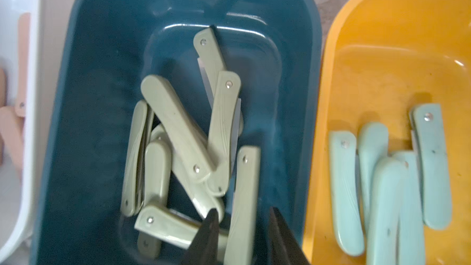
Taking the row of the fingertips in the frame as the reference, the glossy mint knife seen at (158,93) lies above it.
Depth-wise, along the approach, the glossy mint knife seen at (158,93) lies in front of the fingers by 0.080 metres.
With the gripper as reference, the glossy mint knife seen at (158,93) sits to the left.
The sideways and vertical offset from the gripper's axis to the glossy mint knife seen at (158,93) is 0.073 metres left and 0.036 metres up.
